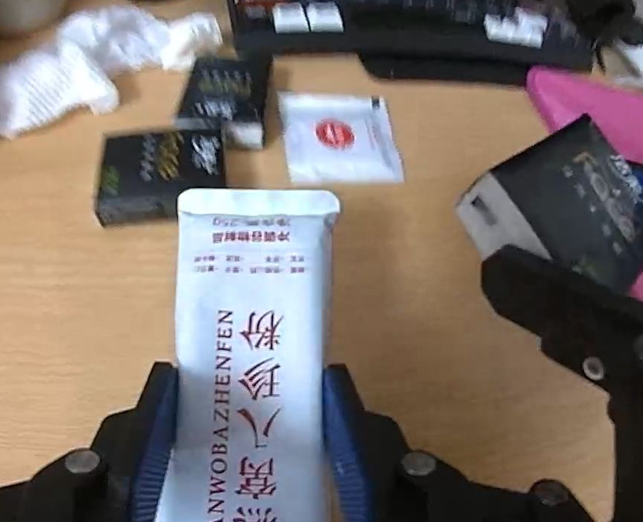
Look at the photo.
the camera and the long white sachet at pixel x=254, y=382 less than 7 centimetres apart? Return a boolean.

false

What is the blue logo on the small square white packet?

The round logo on the small white packet is red, not blue.

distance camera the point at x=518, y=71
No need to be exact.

About 31 centimetres.

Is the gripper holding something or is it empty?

The gripper is holding a packet between its jaws.

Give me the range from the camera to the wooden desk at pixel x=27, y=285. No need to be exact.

Somewhere near 18 centimetres.

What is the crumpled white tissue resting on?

The wooden desk

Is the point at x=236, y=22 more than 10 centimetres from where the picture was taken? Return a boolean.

true

